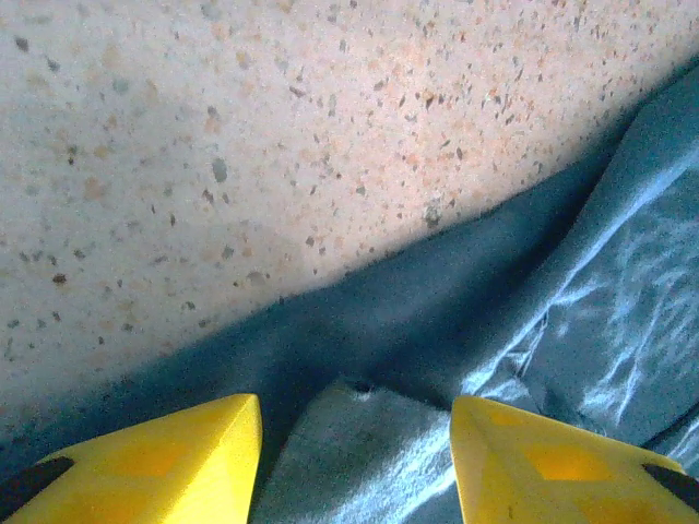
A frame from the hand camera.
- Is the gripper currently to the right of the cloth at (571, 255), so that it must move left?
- no
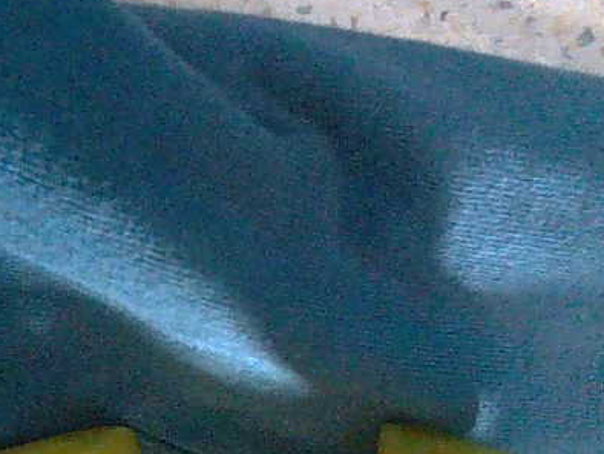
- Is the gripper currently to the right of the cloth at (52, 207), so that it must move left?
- yes
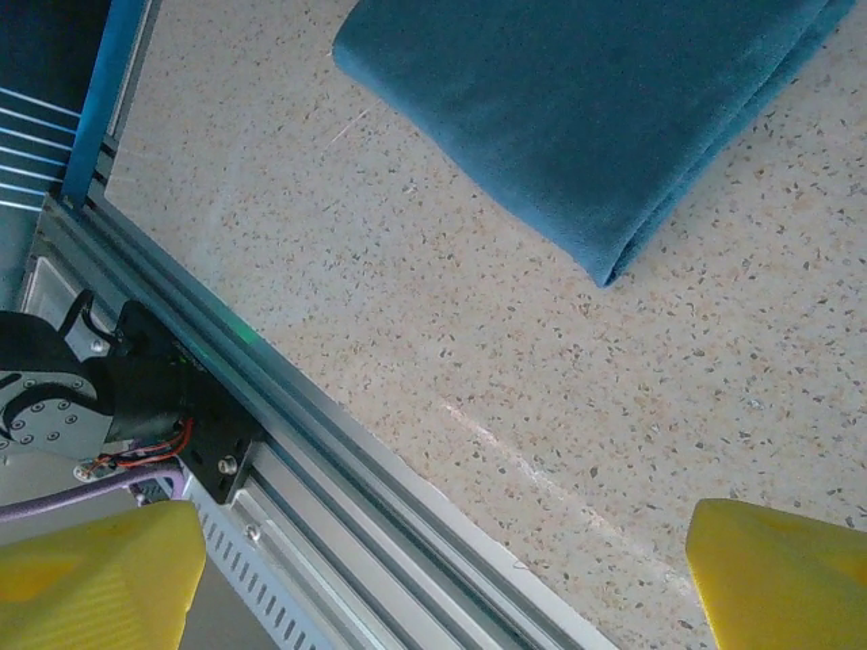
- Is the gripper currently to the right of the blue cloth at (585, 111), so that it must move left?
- no
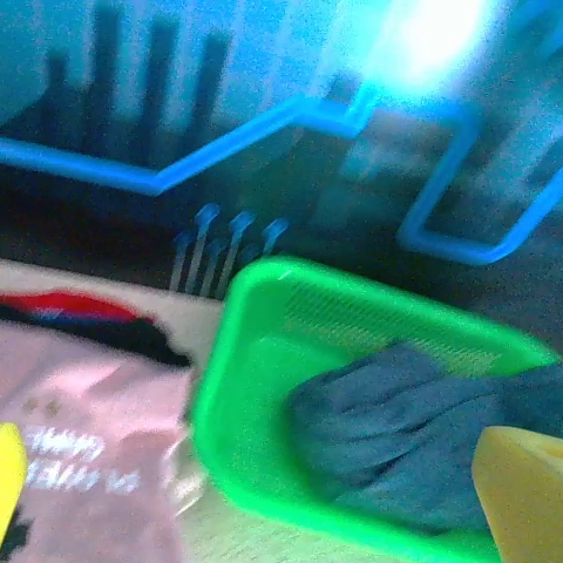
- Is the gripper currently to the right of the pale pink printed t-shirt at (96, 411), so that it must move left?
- yes
